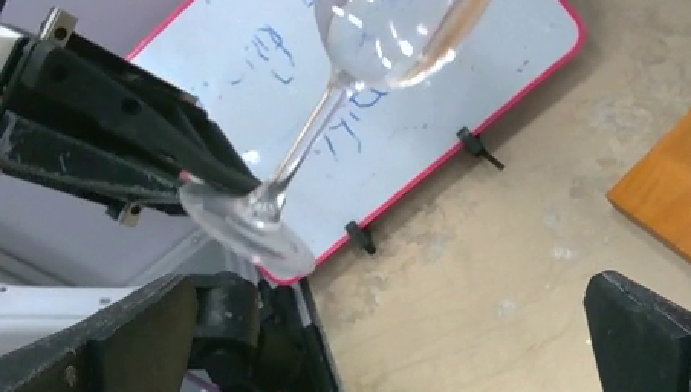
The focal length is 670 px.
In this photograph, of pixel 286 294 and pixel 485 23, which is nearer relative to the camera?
pixel 485 23

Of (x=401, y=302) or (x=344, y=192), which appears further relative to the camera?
(x=344, y=192)

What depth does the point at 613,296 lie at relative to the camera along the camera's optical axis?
129mm

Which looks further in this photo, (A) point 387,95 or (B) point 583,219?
(A) point 387,95

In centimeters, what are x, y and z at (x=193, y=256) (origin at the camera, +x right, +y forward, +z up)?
(-20.3, 91.0, -8.2)

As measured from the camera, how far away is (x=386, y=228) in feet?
2.372

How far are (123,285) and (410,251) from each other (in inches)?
18.54

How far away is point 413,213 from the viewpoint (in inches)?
27.97

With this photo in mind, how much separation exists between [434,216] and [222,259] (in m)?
0.315

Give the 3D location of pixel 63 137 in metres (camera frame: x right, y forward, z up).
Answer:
(-0.124, 0.304, 0.026)

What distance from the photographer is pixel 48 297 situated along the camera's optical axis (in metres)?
0.571

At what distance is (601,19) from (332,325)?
17.04 inches

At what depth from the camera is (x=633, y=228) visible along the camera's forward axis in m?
0.547

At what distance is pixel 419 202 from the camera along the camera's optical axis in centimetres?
71.3

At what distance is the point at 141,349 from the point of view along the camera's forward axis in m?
0.120

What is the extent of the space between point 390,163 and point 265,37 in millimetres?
182

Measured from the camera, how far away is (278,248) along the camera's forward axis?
0.324 metres

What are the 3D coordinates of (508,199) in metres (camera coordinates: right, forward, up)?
(0.161, 0.645, -0.004)

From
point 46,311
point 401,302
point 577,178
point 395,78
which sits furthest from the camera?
point 401,302

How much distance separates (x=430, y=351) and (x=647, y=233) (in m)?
0.219

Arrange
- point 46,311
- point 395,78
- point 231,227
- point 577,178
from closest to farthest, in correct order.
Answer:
point 395,78 → point 231,227 → point 46,311 → point 577,178

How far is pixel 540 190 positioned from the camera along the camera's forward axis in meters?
0.625

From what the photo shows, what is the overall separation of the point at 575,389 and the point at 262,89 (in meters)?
0.422
